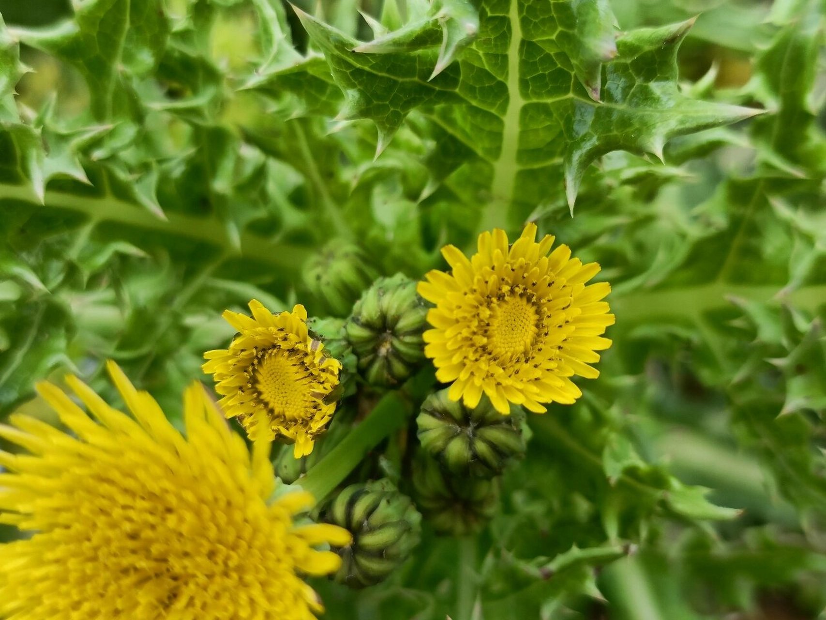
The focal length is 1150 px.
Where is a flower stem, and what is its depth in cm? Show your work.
Pixel: (356, 445)
Endpoints: (309, 491), (405, 398)
Size in the image = sqrt((405 - 309)**2 + (491 - 398)**2) = 134 px
True size ~ 1.5 cm
Distance = focal length * true size / size in the image = 1150 * 1.5 / 134 = 12.9 cm
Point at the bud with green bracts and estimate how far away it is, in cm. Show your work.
Pixel: (388, 331)
Endpoints: (382, 386), (394, 275)
Size in the image = sqrt((394 - 382)**2 + (386 - 275)**2) = 112 px
True size ~ 1.2 cm
Distance = focal length * true size / size in the image = 1150 * 1.2 / 112 = 12.3 cm
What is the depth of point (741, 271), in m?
0.157
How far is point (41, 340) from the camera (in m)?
0.145
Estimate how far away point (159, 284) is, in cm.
15.7
